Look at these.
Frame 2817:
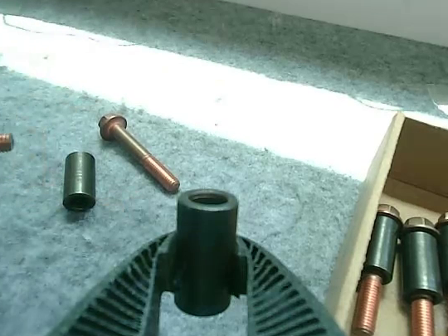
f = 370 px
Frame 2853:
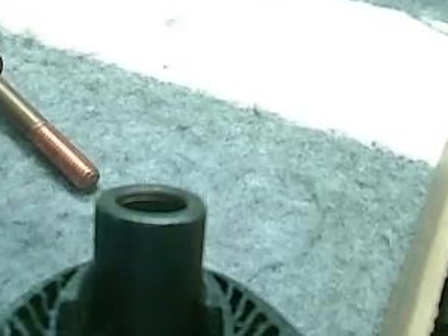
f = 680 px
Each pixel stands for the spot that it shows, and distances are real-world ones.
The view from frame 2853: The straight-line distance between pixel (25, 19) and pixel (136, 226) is 8.2 inches.
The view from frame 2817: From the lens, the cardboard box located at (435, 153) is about 8.9 inches away.
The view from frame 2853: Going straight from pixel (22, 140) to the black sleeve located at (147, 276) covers 5.9 inches.
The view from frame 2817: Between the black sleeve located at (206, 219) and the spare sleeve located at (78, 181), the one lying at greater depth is the spare sleeve.
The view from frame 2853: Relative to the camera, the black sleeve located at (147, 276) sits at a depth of 4.5 inches.
